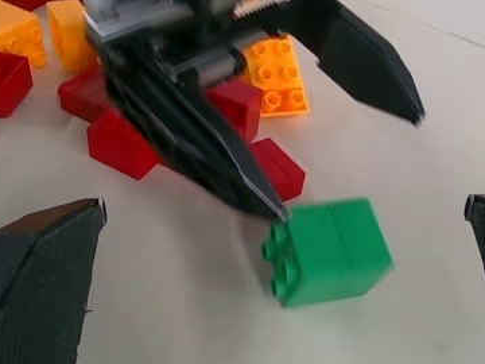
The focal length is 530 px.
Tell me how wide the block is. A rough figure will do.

Approx. 48 mm

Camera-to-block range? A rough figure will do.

Approx. 201 mm

